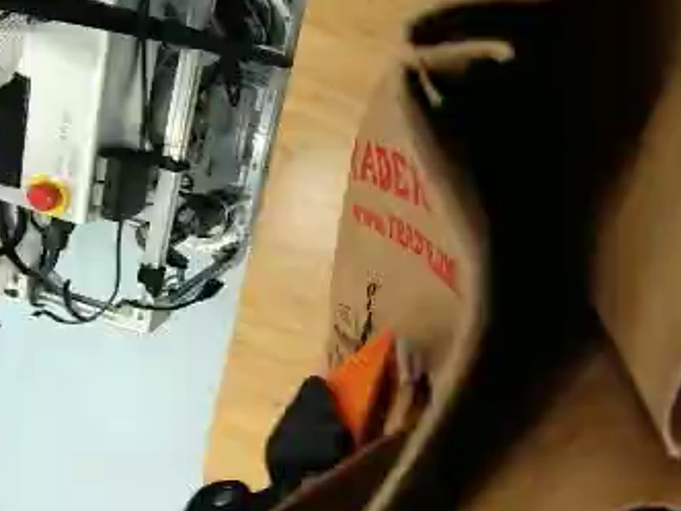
What's the camera's distance to the spot at (x=204, y=337)? [feet] Round it. Answer: 4 feet.
Checking: how far is the spot at (x=185, y=115) from my camera right now? [feet] Round it. Answer: 2 feet.
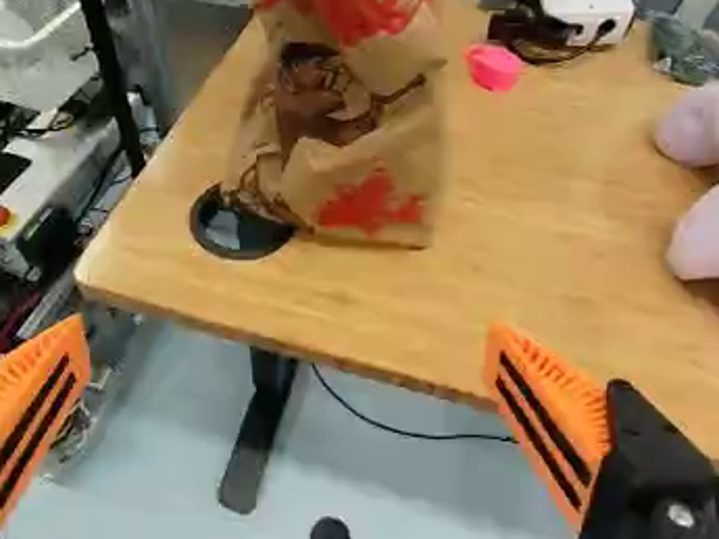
What's the camera's distance to the spot at (x=144, y=529)? [feet] Round it. Answer: 3 feet.
Checking: how far is the spot at (x=246, y=529) from my camera right now? [feet] Round it. Answer: 3 feet.
